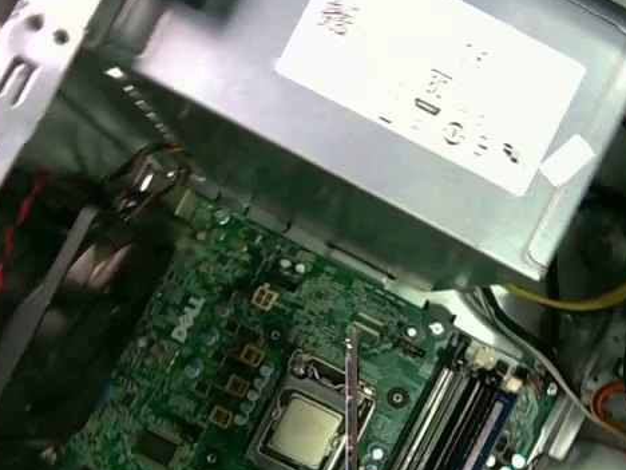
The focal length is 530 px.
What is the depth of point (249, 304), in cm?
28.9
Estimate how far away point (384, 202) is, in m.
0.151
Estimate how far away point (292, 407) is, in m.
0.282
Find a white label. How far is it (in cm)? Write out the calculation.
Position in the image: (384, 44)
Endpoints: (308, 5), (555, 132)
Apparent size = sqrt((555 - 308)^2 + (132 - 5)^2) = 278 px
True size ≈ 7.9 cm
Depth = focal length * true size / apparent size = 530 * 7.9 / 278 = 15.1 cm
